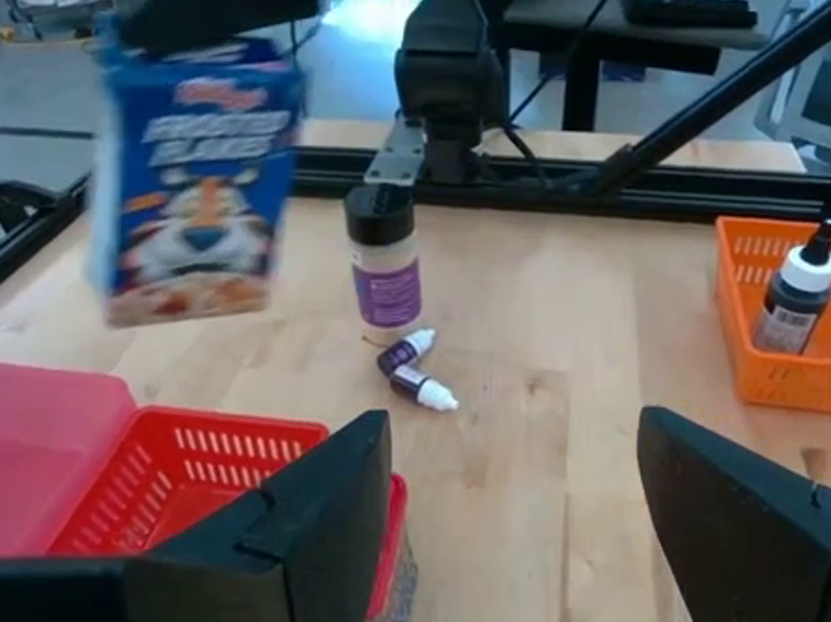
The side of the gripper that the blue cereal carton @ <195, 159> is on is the left.
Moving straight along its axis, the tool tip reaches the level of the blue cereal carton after 151 millimetres.
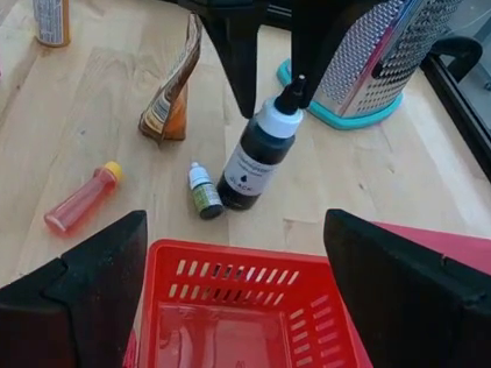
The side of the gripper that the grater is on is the right.
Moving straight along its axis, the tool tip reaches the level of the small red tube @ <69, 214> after 127 millimetres.
